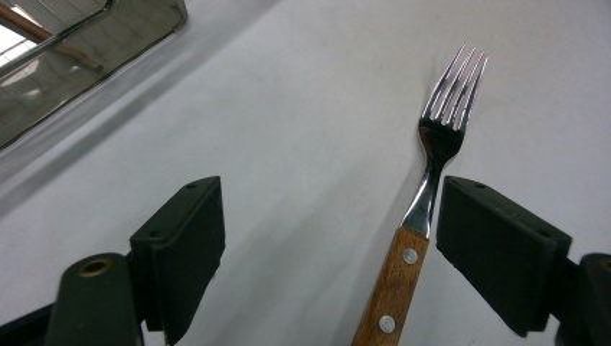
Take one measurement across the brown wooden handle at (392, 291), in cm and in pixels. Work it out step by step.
Physical size ≈ 1.4 cm
Edge pixels: (376, 285), (411, 298)
Apparent size = √((411 − 376)² + (298 − 285)²) = 37 px
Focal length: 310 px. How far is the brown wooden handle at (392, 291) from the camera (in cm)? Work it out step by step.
Distance = focal length × physical size ÷ apparent size = 310 × 1.4 ÷ 37 = 11.7 cm
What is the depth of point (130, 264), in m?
0.07
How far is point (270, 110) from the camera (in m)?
0.16
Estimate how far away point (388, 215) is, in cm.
14.2
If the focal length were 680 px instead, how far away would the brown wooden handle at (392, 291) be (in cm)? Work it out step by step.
Distance = focal length × physical size ÷ apparent size = 680 × 1.4 ÷ 37 = 25.7 cm
